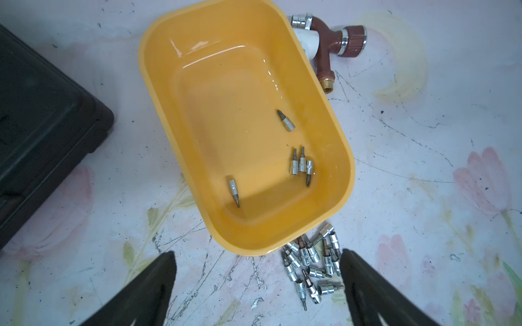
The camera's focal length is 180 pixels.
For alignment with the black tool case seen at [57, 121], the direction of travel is left.
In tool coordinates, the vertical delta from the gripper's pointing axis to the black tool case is 0.04 meters up.
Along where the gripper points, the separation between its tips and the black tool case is 0.10 meters.
